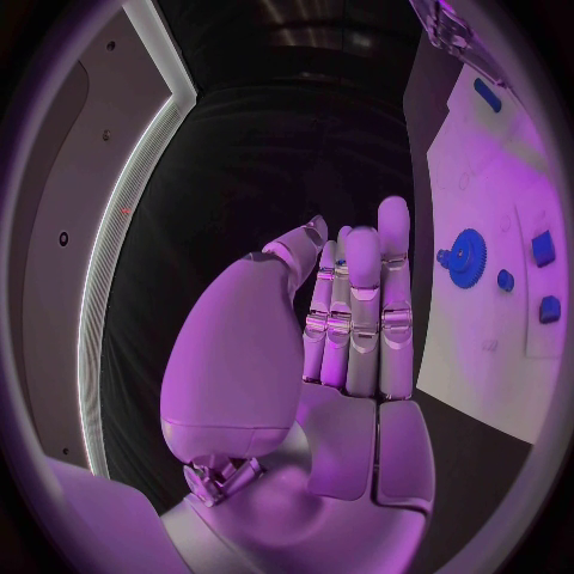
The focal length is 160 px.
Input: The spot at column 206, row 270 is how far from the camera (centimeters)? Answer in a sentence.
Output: The z-distance from the camera to the spot at column 206, row 270 is 63.8 centimeters.
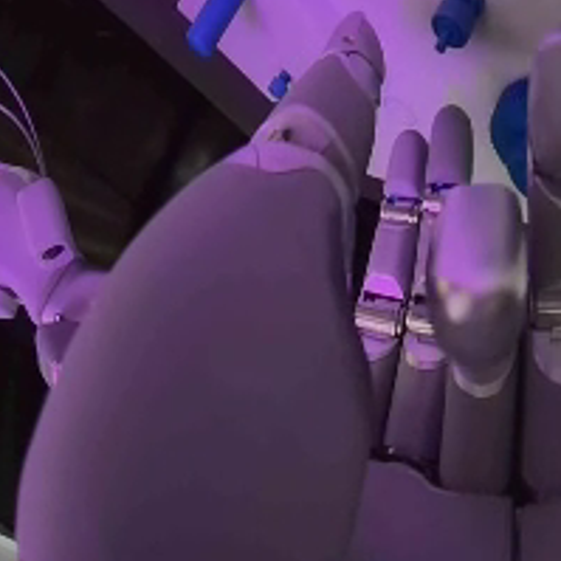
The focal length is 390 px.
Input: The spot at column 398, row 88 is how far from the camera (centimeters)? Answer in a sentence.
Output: The z-distance from the camera to the spot at column 398, row 88 is 18.7 centimeters.
